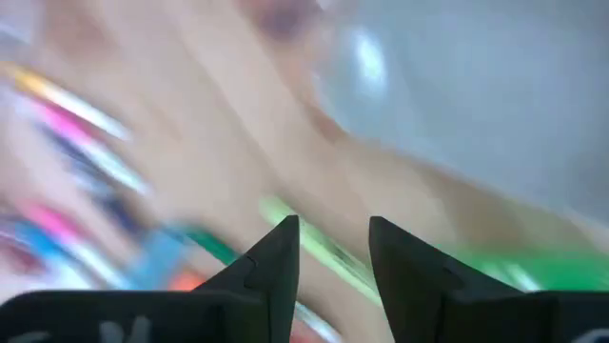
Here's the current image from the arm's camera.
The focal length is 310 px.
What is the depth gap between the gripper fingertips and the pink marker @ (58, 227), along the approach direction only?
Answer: around 11.3 centimetres
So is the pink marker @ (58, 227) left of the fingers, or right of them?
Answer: left
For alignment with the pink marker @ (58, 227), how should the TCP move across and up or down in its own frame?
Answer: left 20.6 centimetres, down 6.9 centimetres
